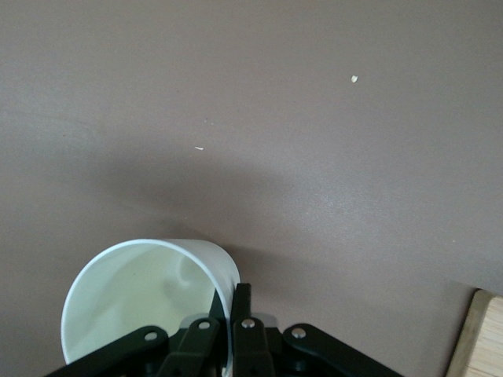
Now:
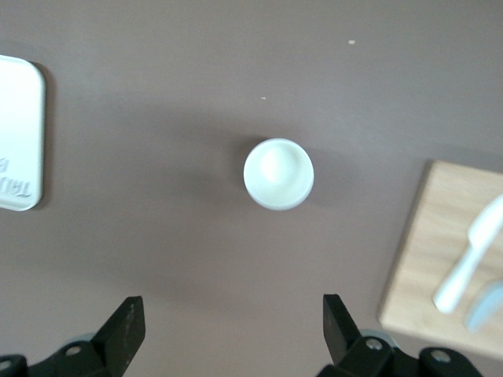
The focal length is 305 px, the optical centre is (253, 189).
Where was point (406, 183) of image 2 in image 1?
[432, 324]
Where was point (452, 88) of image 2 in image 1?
out of view
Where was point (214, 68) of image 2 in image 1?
[118, 86]
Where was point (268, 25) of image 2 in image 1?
[219, 30]
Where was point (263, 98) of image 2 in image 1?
[196, 147]
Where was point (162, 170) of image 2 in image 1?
out of view
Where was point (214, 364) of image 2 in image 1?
out of view
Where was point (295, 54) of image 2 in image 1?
[258, 82]
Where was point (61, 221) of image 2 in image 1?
out of view
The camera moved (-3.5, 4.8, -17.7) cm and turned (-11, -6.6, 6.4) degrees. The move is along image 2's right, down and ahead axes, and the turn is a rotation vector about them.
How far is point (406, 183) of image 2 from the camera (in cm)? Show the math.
In image 1: (432, 324)
Lens distortion: small
With the camera's turn undone = (432, 324) rotated by (11, 6.6, -6.4) degrees = (481, 244)
Parallax in x = 481 − 406 = 75 px
Pixels from centre = 481 − 253 = 228 px
Depth = (focal length × move right − pixels from centre × move ahead) ÷ parallax = (305 × (-3.5) − 228 × (-17.7)) ÷ 75 = (-1067.5 − (-4035.6)) ÷ 75 = 2968.1 ÷ 75 = 39.6 cm
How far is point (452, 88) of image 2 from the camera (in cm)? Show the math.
In image 1: out of view, so can't triangulate
Depth by eye ≈ 36.7 cm
